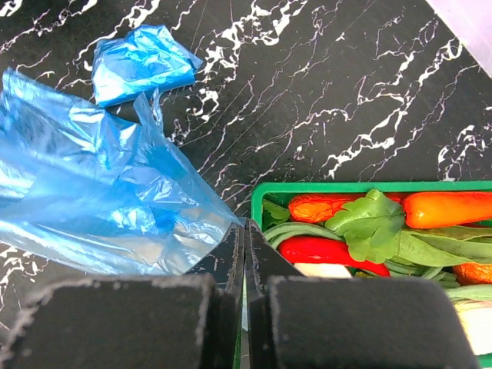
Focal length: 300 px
Prompt: How long would the blue wad near 144,61 be if I held it up to a ruler?
Options: 16.6 centimeters | 11.0 centimeters | 25.1 centimeters | 38.0 centimeters
Response: 11.0 centimeters

